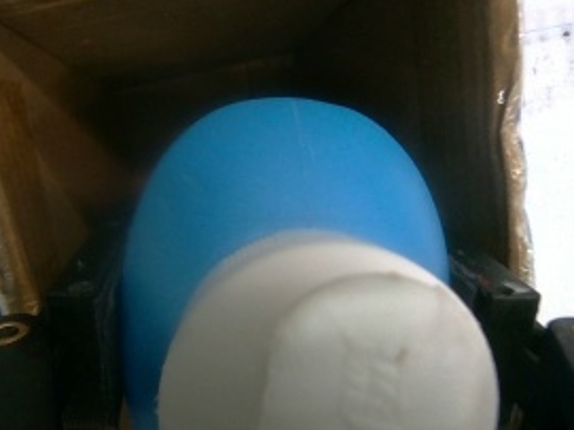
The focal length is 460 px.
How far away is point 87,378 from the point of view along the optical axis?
2.72 inches

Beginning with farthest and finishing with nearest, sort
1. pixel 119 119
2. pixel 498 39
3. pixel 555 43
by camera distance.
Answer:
pixel 555 43 > pixel 119 119 > pixel 498 39

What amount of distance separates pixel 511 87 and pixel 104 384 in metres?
0.087

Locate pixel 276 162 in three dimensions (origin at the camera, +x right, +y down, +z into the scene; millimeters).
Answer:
(-2, -8, 74)

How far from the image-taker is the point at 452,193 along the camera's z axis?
0.286 feet

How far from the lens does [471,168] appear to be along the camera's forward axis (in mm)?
96

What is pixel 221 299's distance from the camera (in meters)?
0.058

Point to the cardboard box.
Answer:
[39, 117]

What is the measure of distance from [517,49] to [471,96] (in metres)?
0.011

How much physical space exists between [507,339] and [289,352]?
1.64 inches

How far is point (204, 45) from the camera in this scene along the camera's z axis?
0.531ft

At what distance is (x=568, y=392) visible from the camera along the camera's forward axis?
0.218ft

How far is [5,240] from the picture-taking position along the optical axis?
0.076 metres

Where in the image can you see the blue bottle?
(282,234)

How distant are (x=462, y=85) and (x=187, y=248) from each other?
0.211 feet

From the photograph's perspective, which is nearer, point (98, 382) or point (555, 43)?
point (98, 382)

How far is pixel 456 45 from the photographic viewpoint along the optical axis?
0.317 ft

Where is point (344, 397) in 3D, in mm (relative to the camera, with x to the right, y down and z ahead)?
(6, 21, 54)

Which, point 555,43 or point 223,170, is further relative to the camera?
point 555,43
